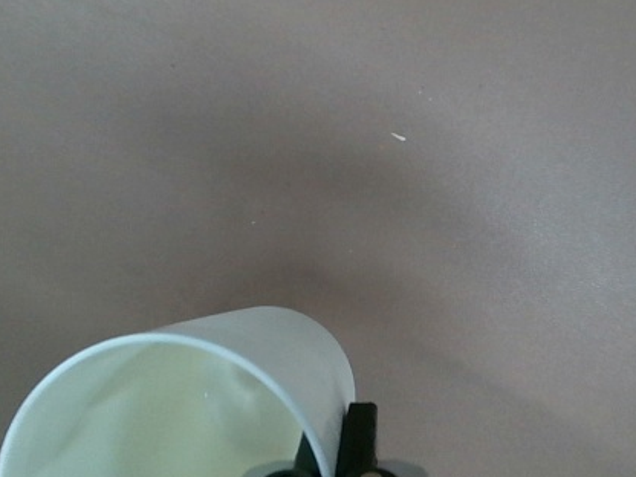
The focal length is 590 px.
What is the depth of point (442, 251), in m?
0.25
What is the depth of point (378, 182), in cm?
25.3
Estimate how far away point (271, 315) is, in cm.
20.0
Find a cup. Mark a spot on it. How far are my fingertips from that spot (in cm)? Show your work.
Where the fingertips would meet: pixel (342, 435), depth ≈ 16.4 cm
Cup: pixel (199, 401), depth ≈ 19.9 cm
Ahead = object depth - fingertip depth = 19.9 - 16.4 = 3.5 cm
Right of the fingertips ≈ -5.0 cm
Down from the fingertips ≈ 0.1 cm
Distance = √(ahead² + right² + down²) = √(3.5² + (-5.0)² + 0.1²) = 6.1 cm
